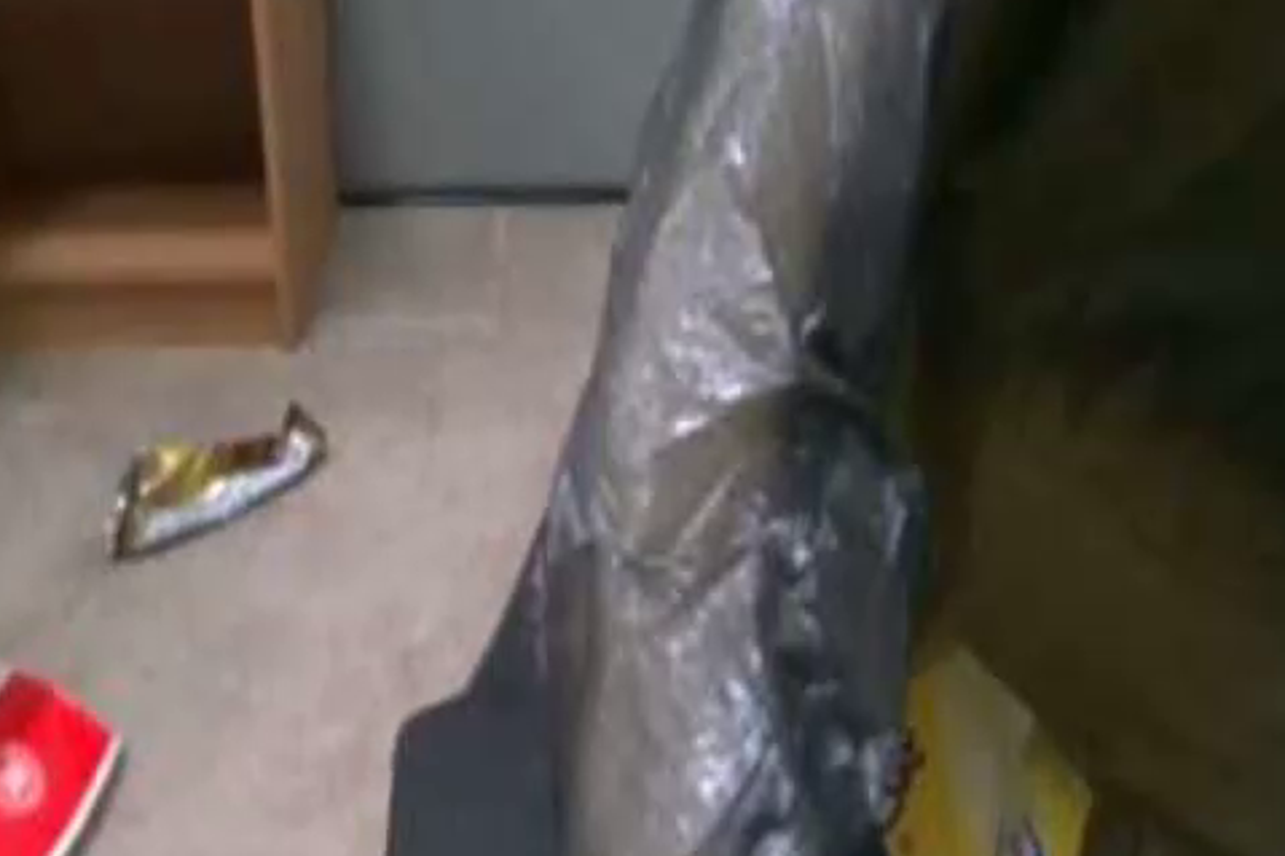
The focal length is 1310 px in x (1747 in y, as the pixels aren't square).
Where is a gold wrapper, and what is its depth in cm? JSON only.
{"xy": [183, 489], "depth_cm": 104.1}
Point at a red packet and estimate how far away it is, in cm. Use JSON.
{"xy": [14, 752], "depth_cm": 79.6}
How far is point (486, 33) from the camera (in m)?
1.453
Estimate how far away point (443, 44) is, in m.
1.462
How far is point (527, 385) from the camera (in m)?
1.210
